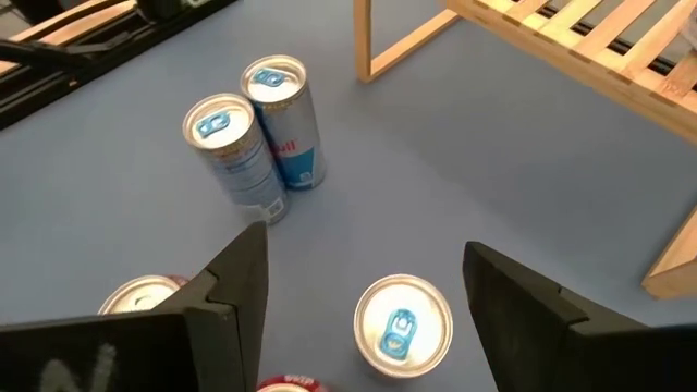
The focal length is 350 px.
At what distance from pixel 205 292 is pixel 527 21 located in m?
0.276

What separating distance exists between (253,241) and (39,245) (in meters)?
0.403

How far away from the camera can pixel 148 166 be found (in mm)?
408

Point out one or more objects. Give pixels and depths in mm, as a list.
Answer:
- silver can (403, 325): 186 mm

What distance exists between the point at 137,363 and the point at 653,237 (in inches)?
17.16

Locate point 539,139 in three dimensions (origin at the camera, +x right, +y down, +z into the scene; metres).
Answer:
(0.215, -0.068, 0.404)

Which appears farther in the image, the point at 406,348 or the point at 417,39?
the point at 417,39

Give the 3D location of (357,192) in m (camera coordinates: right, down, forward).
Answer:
(0.005, -0.007, 0.379)

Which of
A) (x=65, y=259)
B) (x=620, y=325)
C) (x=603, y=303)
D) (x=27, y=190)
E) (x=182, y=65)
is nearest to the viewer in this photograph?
(x=620, y=325)

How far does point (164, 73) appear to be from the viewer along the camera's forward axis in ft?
1.587

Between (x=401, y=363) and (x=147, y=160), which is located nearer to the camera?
(x=401, y=363)

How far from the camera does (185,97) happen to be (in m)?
0.460

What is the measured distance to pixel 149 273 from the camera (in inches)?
13.47

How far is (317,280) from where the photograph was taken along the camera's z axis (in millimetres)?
333

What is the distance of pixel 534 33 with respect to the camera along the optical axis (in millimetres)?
245

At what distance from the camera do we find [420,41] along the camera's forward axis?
483 millimetres

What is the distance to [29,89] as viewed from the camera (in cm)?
45.4
